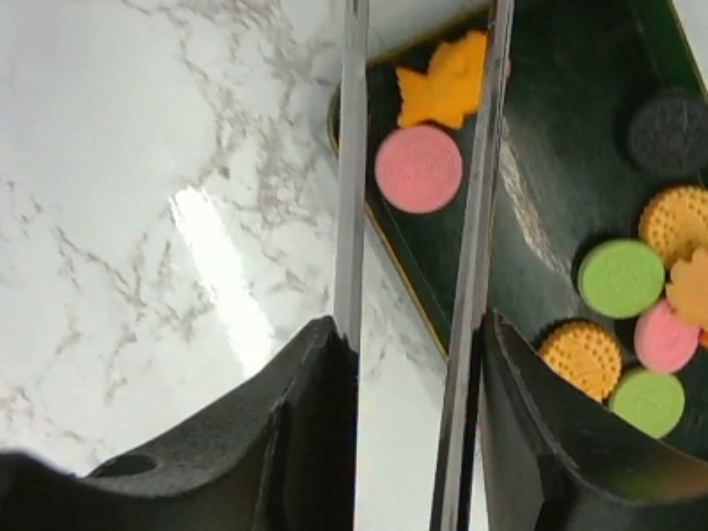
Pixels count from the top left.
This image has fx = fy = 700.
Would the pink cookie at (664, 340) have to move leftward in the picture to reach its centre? yes
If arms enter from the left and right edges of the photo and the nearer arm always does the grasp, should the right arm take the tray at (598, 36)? yes
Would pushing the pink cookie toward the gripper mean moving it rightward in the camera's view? no
